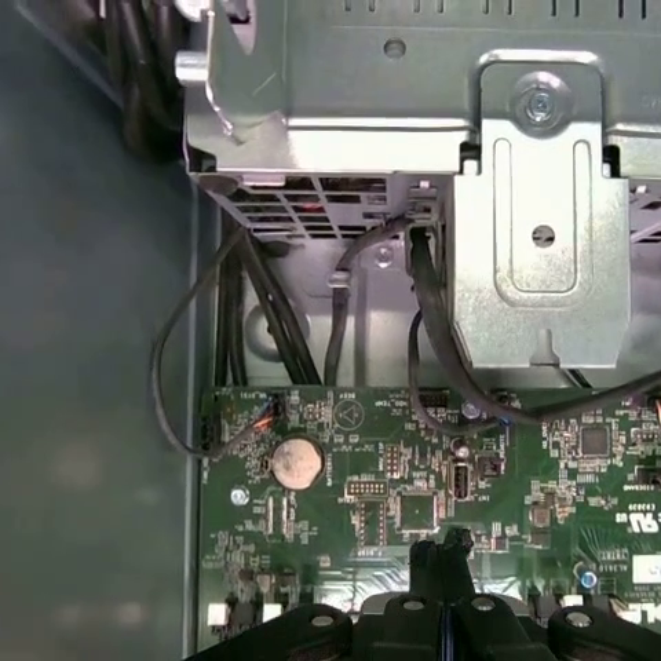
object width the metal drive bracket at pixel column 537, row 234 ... 1.9 in
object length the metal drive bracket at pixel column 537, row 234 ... 3.4 in
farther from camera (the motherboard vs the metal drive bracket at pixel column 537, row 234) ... the motherboard
